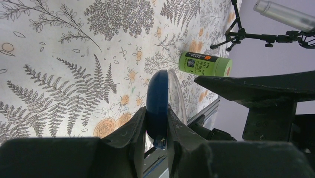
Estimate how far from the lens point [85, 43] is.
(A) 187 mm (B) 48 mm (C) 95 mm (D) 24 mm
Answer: A
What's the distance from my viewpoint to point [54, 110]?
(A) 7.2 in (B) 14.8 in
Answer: A
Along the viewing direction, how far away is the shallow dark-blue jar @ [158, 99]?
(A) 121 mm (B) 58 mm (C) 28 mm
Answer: A
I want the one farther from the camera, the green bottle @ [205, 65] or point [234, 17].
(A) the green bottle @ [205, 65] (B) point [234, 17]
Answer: B
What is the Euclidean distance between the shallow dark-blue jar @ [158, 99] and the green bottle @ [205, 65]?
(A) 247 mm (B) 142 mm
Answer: A
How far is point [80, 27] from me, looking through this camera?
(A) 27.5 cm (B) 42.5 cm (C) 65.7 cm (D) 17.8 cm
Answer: D
